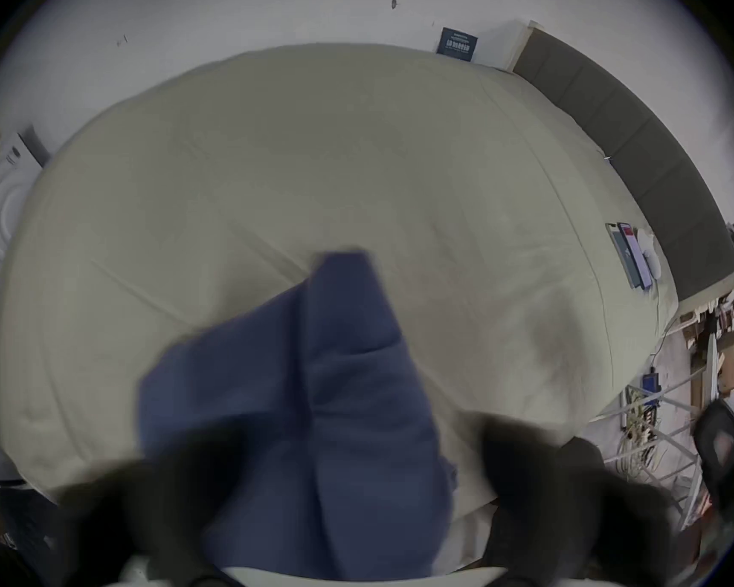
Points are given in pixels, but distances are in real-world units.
A straight line from the spot at (495, 386) to the spot at (440, 283) would be 0.095 m long.
From the viewpoint of this photo, the spot at (529, 314) is 0.195 m away.
Looking through the camera, the spot at (411, 252) is about 0.186 m away.
A string stretched from the spot at (410, 299) to the spot at (411, 252) would measure 0.039 m.
By my estimate, the spot at (569, 383) is 0.183 m from the camera.
The spot at (495, 386) appears at a camera distance of 0.168 m.
